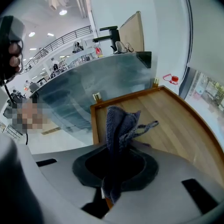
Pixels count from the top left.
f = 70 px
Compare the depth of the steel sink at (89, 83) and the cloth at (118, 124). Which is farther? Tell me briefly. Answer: the steel sink
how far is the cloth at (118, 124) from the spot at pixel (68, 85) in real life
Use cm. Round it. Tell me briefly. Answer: It's about 22 centimeters.
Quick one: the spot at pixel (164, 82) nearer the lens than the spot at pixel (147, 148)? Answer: No.
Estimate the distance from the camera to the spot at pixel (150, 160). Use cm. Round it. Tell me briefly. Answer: Maybe 5 centimeters.
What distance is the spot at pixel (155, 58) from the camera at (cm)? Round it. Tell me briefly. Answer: Somewhere near 18 centimeters.
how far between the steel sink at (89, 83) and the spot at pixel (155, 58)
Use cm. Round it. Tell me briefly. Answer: 27 centimeters
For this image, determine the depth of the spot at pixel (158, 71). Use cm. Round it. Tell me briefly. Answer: Roughly 21 centimeters from the viewpoint.
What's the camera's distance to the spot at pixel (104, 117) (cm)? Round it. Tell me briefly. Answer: Around 18 centimeters.
